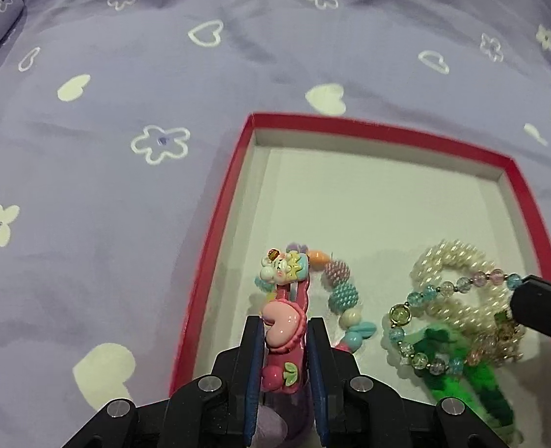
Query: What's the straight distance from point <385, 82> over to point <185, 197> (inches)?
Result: Just about 8 inches.
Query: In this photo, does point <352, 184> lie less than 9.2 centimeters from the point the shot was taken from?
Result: No
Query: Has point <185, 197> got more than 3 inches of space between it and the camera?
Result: Yes
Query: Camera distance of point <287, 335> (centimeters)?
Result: 11 centimeters or so.
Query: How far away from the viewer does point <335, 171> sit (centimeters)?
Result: That's 20 centimeters.
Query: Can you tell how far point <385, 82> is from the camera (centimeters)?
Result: 25 centimeters from the camera.
